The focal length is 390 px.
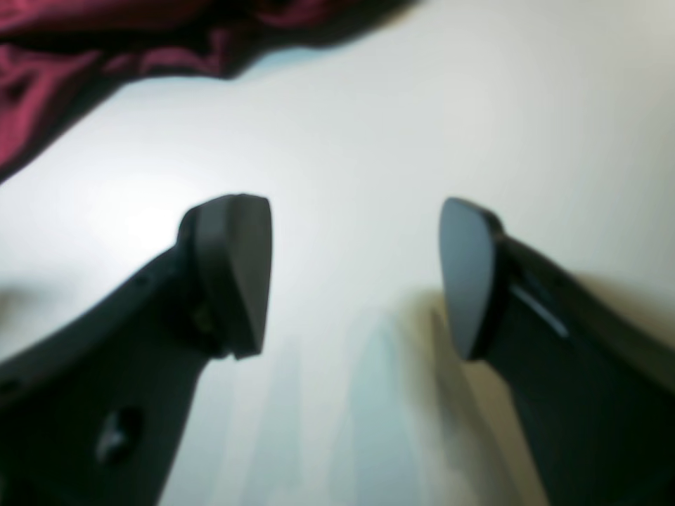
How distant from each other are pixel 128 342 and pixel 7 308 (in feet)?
0.57

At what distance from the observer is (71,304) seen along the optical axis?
0.18 m

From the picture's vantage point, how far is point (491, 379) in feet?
0.42

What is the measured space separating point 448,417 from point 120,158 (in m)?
0.19

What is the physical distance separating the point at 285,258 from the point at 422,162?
0.224 ft

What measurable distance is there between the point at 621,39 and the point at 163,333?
0.19 meters

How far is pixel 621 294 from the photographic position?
125 millimetres

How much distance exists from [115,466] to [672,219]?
0.558 ft

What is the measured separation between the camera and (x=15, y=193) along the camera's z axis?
20.7 centimetres

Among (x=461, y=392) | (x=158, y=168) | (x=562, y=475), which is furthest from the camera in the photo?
(x=158, y=168)

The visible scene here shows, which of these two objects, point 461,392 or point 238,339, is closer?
point 238,339

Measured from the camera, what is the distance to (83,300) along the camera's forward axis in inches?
7.06

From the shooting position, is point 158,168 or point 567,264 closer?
point 567,264

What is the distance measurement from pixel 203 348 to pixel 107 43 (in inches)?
7.74

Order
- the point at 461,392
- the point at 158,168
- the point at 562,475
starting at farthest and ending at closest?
the point at 158,168, the point at 461,392, the point at 562,475

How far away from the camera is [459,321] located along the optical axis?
0.300 ft

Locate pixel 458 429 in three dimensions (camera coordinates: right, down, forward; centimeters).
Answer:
(4.1, 5.9, 12.8)

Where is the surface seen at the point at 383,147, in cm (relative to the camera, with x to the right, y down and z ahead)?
(2.0, -4.5, 16.2)

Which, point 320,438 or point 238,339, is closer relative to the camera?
point 238,339

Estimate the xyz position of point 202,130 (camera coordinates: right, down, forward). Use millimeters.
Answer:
(-65, -59, 188)

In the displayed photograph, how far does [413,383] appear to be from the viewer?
135 millimetres

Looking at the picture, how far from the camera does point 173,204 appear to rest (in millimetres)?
181

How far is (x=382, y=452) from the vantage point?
13.2 centimetres
